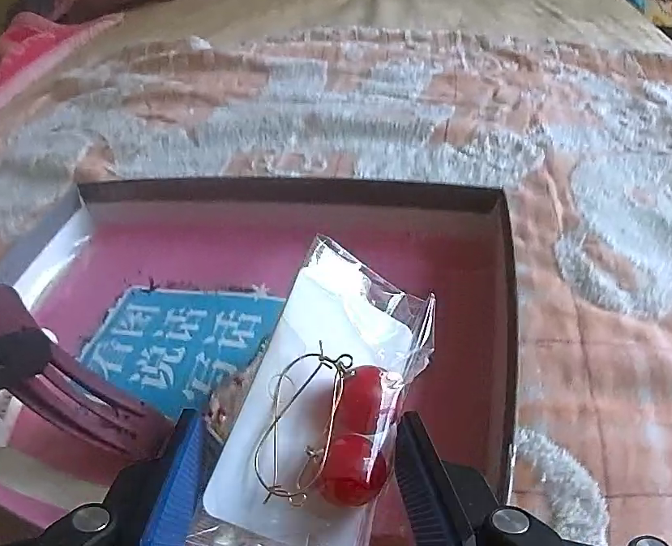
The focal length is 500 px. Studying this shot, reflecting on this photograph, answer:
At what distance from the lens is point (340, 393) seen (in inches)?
4.74

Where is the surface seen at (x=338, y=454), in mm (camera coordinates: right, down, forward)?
(1, 41, 108)

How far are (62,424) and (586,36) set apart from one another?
2.409 ft

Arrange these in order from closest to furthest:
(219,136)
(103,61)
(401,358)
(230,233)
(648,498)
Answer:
(401,358) → (648,498) → (230,233) → (219,136) → (103,61)

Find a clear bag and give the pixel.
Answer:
(321, 419)

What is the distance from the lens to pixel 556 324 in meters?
0.234

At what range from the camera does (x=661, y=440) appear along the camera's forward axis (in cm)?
17.9

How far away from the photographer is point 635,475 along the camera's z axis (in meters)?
0.170

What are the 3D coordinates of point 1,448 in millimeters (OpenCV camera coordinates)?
(-178, 92, 209)

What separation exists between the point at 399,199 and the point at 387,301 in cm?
14.2

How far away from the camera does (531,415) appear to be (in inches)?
7.86

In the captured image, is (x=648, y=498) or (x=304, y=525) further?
(x=648, y=498)

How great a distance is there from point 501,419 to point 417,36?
0.519m

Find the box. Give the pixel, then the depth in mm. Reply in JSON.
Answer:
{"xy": [288, 191], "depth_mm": 301}

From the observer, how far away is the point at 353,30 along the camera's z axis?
0.576 m

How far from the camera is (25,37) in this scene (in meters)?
0.951

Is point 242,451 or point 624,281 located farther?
point 624,281

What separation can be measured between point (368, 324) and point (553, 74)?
46.2 centimetres

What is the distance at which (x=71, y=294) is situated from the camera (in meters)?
0.295
